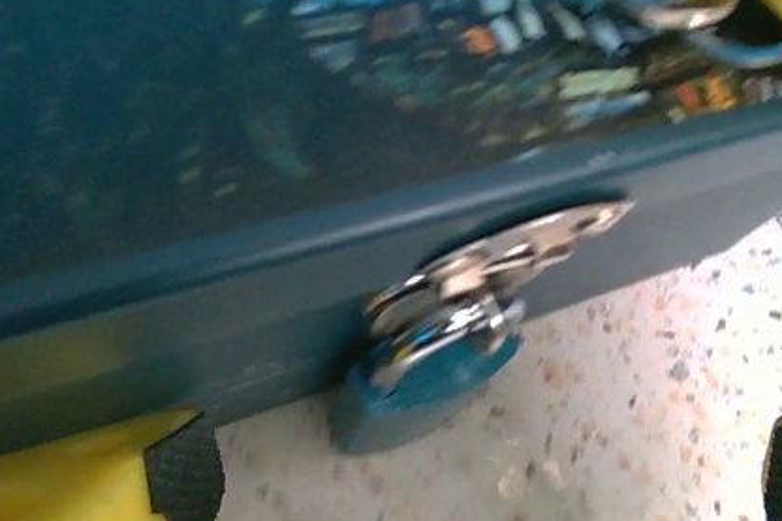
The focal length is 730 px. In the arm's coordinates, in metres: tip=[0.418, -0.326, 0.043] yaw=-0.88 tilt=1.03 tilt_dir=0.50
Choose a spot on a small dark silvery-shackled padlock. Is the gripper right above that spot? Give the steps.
Small dark silvery-shackled padlock: pixel (399, 405)
Spot straight below the gripper: (433, 484)
Offset right in the image: about -0.013 m
Offset up in the image: about 0.005 m
Image right, in the arm's axes = (cos(yaw), sin(yaw)) = (cos(-0.88), sin(-0.88)) = (0.637, -0.771)
Image up, in the arm's axes = (-sin(yaw), cos(yaw)) = (0.771, 0.637)
Move = offset right * image right + offset up * image up = -0.013 * (0.637, -0.771) + 0.005 * (0.771, 0.637) = (-0.004, 0.013) m
Goal = tip + move = (0.418, -0.326) + (-0.004, 0.013) = (0.414, -0.313) m
Distance to move = sqrt((-0.004)^2 + 0.013^2) = 0.014 m
Lined up (within 0.02 m)? 0.014 < 0.02, so yes
